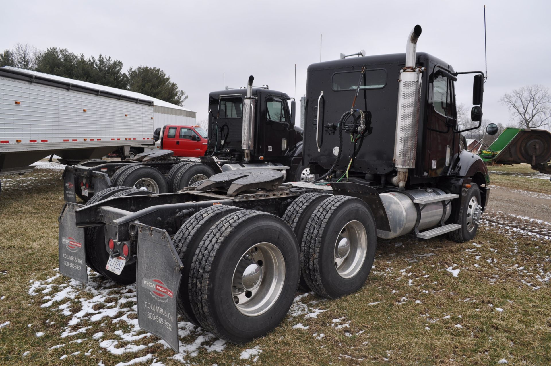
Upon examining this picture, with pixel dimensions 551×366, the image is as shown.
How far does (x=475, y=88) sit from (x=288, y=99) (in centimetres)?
521

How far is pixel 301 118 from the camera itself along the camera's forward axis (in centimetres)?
890

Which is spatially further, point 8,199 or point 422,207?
point 8,199

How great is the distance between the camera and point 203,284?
255 cm

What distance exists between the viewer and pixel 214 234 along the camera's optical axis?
8.86 ft

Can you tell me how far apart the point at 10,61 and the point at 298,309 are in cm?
5036

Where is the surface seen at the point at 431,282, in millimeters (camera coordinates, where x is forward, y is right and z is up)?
(4305, 1729, -1105)

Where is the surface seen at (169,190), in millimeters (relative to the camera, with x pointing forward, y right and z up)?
(8086, -2204, -161)

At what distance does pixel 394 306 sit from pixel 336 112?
317 cm

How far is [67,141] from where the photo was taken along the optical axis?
10.9 meters

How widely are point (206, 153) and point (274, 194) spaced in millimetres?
7183

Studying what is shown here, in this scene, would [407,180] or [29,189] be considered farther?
[29,189]

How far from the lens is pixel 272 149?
32.8 feet

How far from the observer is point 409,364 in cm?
269

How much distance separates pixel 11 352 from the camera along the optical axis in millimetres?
2713

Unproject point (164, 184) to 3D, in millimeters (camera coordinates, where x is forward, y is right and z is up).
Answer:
(7770, -2227, -34)

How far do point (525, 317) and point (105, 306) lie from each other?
3.74 metres

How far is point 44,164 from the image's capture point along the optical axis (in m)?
19.2

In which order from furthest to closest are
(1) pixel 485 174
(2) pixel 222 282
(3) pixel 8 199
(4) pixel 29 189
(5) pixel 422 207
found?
(4) pixel 29 189, (3) pixel 8 199, (1) pixel 485 174, (5) pixel 422 207, (2) pixel 222 282

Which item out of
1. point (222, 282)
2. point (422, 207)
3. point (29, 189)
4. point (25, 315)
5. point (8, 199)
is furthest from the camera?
point (29, 189)

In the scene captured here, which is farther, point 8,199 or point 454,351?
point 8,199

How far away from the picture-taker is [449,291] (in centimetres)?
405

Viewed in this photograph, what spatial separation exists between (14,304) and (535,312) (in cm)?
471
